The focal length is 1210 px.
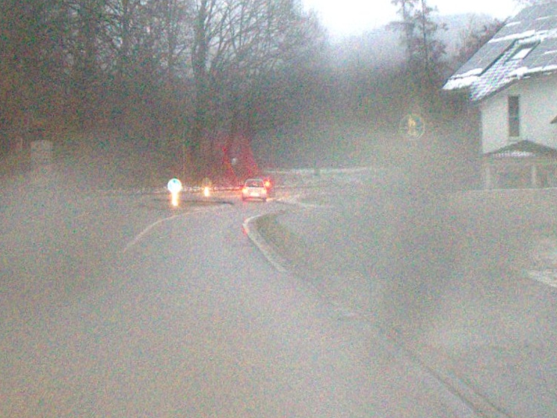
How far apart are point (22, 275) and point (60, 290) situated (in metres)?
2.90

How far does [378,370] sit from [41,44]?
45.2m

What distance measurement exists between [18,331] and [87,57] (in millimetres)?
49173

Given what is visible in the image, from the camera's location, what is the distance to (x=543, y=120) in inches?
2383

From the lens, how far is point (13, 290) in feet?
51.0

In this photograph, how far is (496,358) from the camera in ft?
34.6

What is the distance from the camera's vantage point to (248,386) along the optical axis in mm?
8923

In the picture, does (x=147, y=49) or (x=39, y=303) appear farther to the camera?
(x=147, y=49)

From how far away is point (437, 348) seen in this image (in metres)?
11.1

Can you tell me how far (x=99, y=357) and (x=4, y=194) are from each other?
31.5m

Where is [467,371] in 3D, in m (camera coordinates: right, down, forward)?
(1.51, 1.24, 9.86)

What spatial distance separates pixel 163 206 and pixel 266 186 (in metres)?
24.7

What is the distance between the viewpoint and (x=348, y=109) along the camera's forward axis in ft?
97.2

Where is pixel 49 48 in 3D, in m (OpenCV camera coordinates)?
(-10.11, -6.74, 52.66)

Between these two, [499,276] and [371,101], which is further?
[371,101]

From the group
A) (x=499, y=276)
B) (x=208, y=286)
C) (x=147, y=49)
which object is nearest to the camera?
(x=208, y=286)

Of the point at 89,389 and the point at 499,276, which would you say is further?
the point at 499,276

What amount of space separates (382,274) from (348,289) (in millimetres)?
2778

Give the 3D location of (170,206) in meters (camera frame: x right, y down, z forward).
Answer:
(-4.89, -0.10, 54.57)

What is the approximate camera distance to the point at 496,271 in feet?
64.8

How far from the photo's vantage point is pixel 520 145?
6143cm

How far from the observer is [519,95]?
61.5 metres

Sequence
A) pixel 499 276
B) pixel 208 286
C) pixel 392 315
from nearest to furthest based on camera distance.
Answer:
1. pixel 392 315
2. pixel 208 286
3. pixel 499 276
